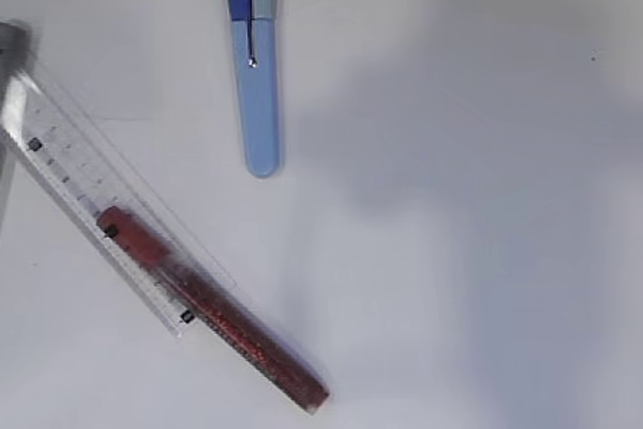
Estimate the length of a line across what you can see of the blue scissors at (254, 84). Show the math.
True size ≈ 1.9 cm
Opposite edges: (236, 85), (278, 83)
Size in the image = sqrt((278 - 236)^2 + (85 - 83)^2) = 42 px
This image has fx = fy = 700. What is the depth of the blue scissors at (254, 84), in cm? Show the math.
Distance from the camera = focal length * true size / size in the image = 700 * 1.9 / 42 = 31.7 cm
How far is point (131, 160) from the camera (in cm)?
32.6
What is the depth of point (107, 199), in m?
0.323
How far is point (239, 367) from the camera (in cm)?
33.3
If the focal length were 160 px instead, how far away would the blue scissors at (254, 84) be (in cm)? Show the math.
Distance from the camera = focal length * true size / size in the image = 160 * 1.9 / 42 = 7.2 cm
